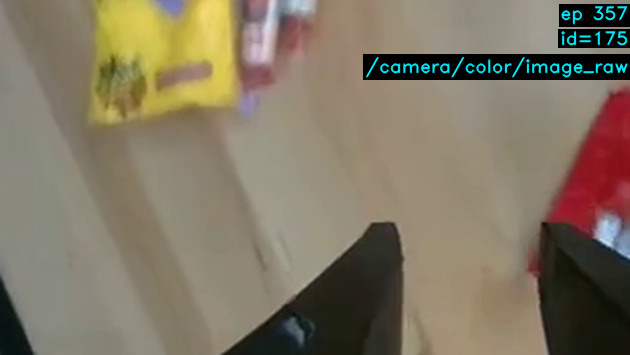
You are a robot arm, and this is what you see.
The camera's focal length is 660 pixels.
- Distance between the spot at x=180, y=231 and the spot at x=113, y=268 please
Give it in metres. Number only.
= 0.041
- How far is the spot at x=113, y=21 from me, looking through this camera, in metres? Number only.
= 0.267
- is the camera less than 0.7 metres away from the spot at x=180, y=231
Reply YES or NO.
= YES.
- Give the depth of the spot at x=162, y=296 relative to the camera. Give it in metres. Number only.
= 0.301
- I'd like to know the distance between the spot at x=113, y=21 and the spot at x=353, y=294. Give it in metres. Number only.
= 0.217
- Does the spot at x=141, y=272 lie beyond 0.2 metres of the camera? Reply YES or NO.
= YES.
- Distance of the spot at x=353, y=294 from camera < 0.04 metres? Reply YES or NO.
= NO.
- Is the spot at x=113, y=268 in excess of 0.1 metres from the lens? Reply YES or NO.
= YES.
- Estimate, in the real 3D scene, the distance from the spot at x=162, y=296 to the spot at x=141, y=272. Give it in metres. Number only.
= 0.014
